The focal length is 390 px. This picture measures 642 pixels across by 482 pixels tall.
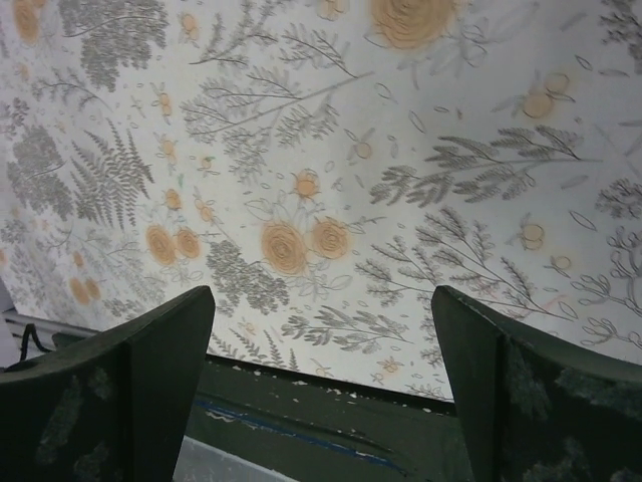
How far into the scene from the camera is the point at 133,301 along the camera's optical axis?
0.428 meters

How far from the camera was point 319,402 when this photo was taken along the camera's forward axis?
322mm

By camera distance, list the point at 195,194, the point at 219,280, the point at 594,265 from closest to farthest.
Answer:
1. the point at 594,265
2. the point at 195,194
3. the point at 219,280

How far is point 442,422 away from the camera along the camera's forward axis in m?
0.261

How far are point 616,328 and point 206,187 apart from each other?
0.901 feet

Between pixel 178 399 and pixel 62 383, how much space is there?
5.4 centimetres

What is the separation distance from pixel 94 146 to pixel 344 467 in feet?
1.202

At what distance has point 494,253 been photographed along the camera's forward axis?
0.207 metres

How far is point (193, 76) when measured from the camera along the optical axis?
27.3 cm

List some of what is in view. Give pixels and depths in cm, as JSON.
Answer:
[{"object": "cloth", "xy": [301, 151], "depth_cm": 24.7}]

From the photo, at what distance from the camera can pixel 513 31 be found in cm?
16.9

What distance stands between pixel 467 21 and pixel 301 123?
0.105m

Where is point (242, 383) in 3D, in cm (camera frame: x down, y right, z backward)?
(13.0, -7.8, -37.0)

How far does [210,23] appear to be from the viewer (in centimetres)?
24.9

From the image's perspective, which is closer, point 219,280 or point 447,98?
point 447,98

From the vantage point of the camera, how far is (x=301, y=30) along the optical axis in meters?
0.219

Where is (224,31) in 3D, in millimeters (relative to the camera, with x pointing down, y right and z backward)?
(-135, -64, -246)

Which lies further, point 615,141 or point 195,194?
point 195,194
